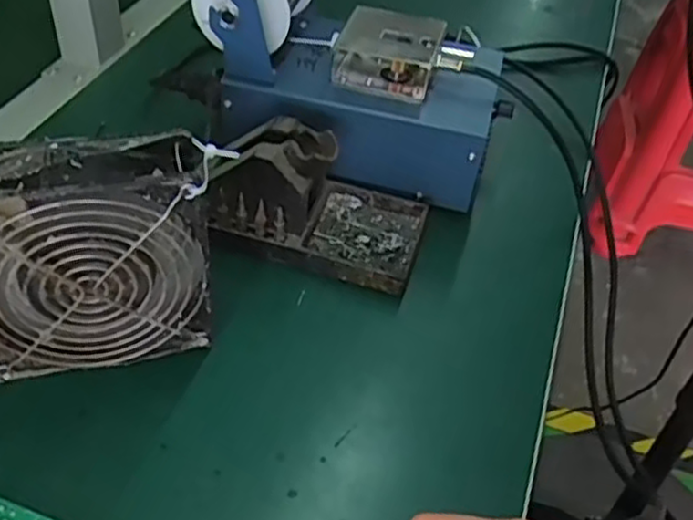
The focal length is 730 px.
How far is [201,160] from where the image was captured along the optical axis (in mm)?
355

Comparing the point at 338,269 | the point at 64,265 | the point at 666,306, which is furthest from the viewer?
the point at 666,306

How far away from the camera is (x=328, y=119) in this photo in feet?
1.589

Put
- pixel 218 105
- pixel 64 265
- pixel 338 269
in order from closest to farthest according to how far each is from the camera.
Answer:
pixel 64 265, pixel 338 269, pixel 218 105

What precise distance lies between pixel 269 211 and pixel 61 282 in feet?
0.468

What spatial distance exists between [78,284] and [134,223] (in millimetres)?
46

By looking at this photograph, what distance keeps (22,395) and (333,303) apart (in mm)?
183

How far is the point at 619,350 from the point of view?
144.0cm

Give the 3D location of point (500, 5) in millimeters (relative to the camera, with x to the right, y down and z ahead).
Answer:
(177, -294, 853)

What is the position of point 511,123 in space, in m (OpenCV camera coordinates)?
(0.120, -0.100, 0.543)

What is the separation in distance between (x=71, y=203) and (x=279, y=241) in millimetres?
162

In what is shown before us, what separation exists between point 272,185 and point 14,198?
0.162 metres

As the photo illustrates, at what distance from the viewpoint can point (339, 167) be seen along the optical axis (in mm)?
520

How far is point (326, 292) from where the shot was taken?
0.451 meters

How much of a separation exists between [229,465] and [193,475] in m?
0.018

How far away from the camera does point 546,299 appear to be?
1.567 feet

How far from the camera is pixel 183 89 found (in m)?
0.510

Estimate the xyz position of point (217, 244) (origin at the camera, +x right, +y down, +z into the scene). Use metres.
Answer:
(-0.082, -0.010, 0.456)

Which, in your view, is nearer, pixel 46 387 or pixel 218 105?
pixel 46 387

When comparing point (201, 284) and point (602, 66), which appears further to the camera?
point (602, 66)

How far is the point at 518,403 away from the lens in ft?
1.377

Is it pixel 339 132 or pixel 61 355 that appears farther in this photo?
pixel 339 132

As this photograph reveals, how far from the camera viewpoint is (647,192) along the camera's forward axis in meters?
1.548
